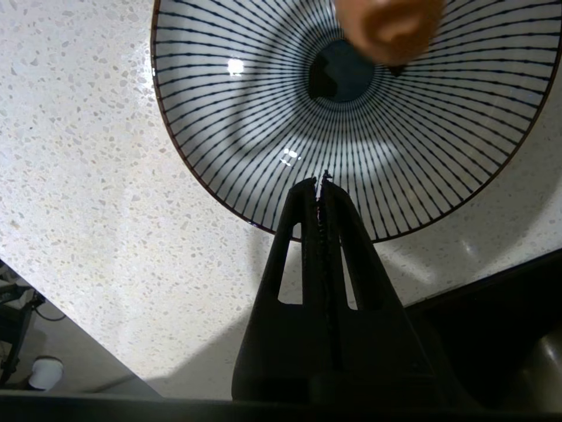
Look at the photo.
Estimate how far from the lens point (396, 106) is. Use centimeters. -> 19.8
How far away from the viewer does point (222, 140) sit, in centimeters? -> 19.9
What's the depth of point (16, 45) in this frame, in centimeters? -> 19.0
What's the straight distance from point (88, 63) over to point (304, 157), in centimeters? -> 12.4
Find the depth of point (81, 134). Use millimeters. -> 218
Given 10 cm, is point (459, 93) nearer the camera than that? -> No.
